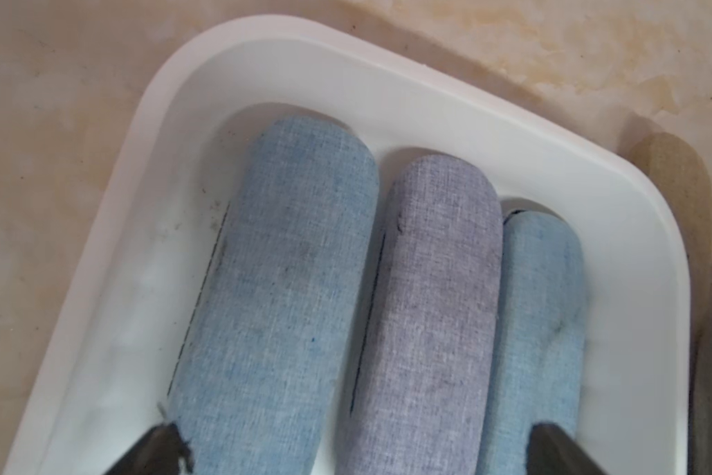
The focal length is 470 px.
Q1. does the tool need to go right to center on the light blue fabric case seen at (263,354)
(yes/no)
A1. no

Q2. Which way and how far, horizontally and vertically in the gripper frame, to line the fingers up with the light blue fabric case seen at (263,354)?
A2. left 1.3 inches; down 1.7 inches

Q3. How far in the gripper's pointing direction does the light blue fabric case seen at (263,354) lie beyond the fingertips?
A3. approx. 2.6 inches

